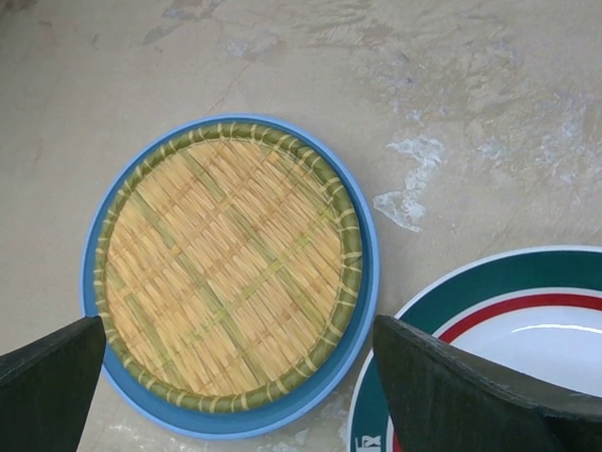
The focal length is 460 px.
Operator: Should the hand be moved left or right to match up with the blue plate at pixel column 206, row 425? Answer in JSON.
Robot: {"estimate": "left"}
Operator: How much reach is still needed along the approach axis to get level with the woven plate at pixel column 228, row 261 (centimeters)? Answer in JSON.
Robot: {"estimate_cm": 11.4}
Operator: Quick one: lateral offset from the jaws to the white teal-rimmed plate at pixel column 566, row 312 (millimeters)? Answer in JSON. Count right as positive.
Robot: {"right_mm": 158}
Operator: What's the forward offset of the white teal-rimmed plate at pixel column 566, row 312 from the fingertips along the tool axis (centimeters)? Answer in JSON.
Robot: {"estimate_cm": 4.3}
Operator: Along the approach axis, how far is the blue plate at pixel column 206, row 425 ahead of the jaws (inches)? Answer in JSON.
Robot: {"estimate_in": 1.1}
